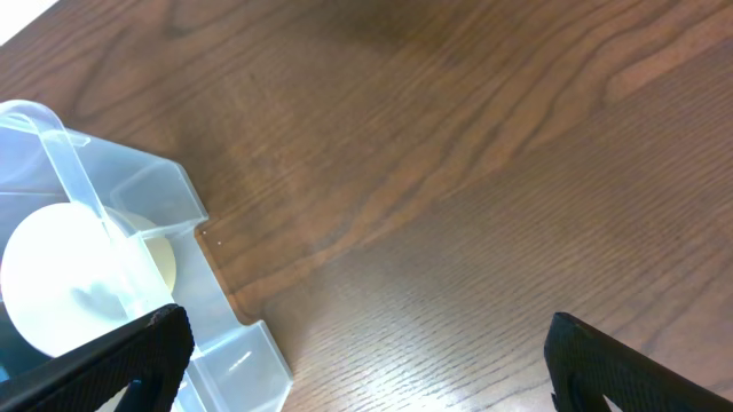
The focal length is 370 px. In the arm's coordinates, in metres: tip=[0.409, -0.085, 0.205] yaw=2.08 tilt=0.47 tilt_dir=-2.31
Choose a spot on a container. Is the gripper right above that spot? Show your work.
Container: pixel (62, 166)
Going straight down, the gripper lands at: (405, 249)
Gap right in the picture ~ -0.186 m
Gap up in the picture ~ 0.058 m
Picture right, in the arm's axes = (cos(yaw), sin(yaw)) = (cos(2.08), sin(2.08)) = (-0.487, 0.873)
Picture up, in the arm's axes = (-sin(yaw), cos(yaw)) = (-0.873, -0.487)
Move = gap right * picture right + gap up * picture up = -0.186 * (-0.487, 0.873) + 0.058 * (-0.873, -0.487) = (0.040, -0.191) m
New position = tip + move = (0.409, -0.085) + (0.040, -0.191) = (0.449, -0.276) m
Length of the move = sqrt(0.040**2 + (-0.191)**2) = 0.195 m
Lined up (within 0.02 m)? 0.195 >= 0.02, so no
